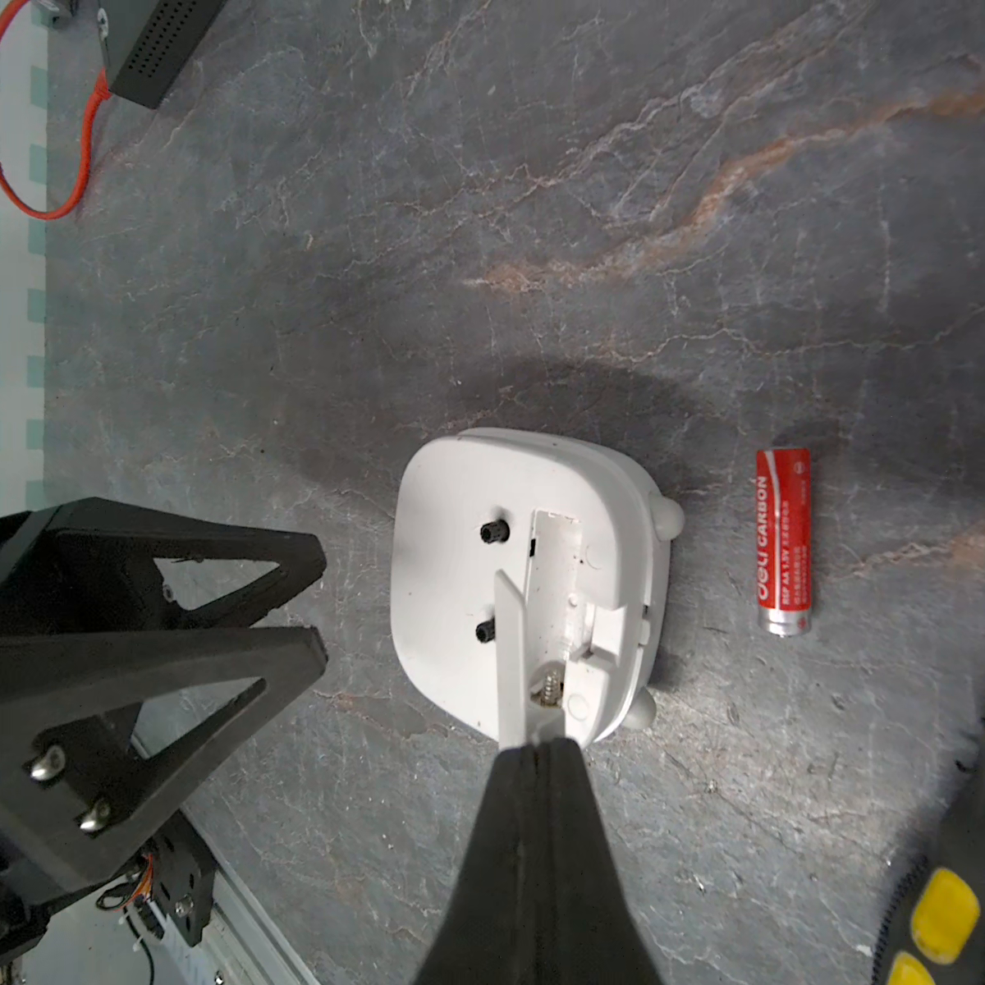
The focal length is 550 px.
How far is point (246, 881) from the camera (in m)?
0.351
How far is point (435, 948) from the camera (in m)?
0.059
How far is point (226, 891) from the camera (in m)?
0.369
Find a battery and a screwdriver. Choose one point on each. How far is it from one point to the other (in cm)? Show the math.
Battery: pixel (779, 463), depth ≈ 14.8 cm
Screwdriver: pixel (954, 932), depth ≈ 12.4 cm
Difference across the image ≈ 10.3 cm
Depth difference = 14.8 - 12.4 = 2.4 cm
Total distance = √(difference across the image² + depth difference²) = √(10.3² + 2.4²) = 10.6 cm
